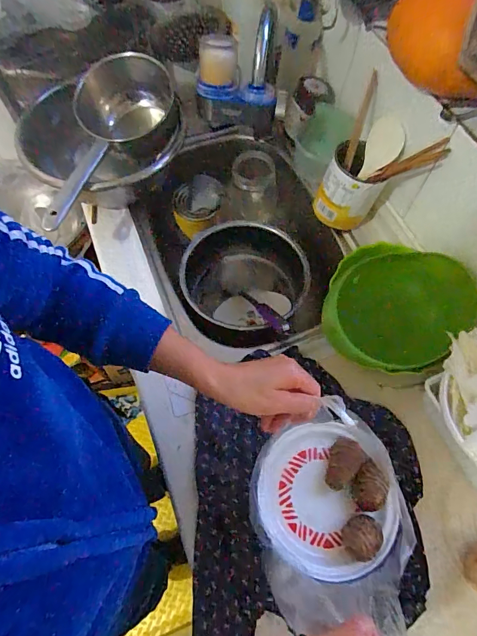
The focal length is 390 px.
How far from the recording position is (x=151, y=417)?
580 mm

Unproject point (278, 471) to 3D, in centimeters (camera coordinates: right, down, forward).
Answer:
(4.7, 18.0, 45.6)

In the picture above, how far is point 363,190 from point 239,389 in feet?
1.409

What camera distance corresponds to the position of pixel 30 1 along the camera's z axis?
22.97 inches

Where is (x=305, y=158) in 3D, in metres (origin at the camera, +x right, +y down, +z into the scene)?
(0.123, -0.292, 0.711)

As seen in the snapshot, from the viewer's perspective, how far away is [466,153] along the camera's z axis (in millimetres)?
531

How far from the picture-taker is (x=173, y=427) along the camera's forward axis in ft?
1.883

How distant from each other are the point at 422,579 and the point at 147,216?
0.721 metres

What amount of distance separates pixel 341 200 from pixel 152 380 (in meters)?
0.430

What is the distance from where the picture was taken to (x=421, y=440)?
0.568 m

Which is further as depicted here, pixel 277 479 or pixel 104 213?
pixel 104 213

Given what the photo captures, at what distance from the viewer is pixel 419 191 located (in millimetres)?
632

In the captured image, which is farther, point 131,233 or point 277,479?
point 131,233

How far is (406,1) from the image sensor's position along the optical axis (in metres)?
0.542

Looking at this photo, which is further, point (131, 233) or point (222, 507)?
point (131, 233)

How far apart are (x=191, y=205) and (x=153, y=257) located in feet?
0.440

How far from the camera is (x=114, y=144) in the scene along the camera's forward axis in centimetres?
67.2

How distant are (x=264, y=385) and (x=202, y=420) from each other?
23.1 centimetres

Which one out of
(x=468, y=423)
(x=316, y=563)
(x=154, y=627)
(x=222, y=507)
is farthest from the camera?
(x=154, y=627)

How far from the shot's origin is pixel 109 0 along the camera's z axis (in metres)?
0.663

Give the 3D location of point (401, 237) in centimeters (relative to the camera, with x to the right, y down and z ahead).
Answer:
(29.8, -14.8, 71.2)

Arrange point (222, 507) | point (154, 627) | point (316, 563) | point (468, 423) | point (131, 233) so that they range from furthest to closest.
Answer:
point (154, 627) → point (131, 233) → point (222, 507) → point (468, 423) → point (316, 563)
